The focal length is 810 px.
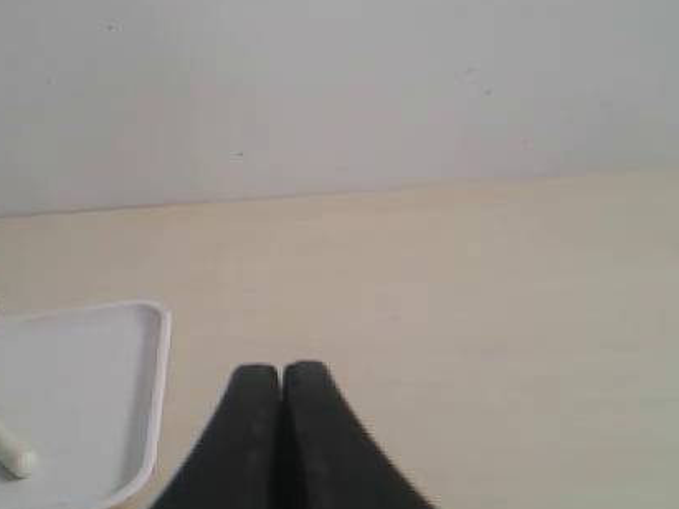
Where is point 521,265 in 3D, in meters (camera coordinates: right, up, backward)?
(0.127, -0.007, -0.592)

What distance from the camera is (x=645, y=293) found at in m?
0.551

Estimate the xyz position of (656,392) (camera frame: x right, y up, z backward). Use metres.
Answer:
(0.169, -0.073, -0.465)

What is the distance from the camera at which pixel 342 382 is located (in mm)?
486

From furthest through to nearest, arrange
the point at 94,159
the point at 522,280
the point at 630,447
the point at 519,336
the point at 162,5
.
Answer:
1. the point at 94,159
2. the point at 162,5
3. the point at 522,280
4. the point at 519,336
5. the point at 630,447

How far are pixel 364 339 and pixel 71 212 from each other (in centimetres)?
34.4

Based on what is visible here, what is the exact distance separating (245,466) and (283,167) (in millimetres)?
627

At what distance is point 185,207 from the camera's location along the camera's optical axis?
71.6cm

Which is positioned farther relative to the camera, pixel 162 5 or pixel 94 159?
pixel 94 159

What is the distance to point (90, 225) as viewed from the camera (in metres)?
0.700

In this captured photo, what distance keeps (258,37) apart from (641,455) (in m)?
0.408

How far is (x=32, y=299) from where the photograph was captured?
59.4 cm

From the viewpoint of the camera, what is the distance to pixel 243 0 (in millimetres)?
628

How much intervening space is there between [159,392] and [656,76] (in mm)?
458

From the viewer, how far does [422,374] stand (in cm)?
48.8

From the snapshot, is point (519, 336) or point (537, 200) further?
point (537, 200)

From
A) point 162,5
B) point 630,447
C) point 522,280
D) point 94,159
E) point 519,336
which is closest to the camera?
point 630,447

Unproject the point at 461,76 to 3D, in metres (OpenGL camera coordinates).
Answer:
(0.099, 0.144, -0.662)

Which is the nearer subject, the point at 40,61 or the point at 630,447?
the point at 630,447

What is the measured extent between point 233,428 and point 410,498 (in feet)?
0.076

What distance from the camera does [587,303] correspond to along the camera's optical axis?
543mm

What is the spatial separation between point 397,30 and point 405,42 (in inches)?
0.47

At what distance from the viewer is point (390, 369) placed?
0.495 m
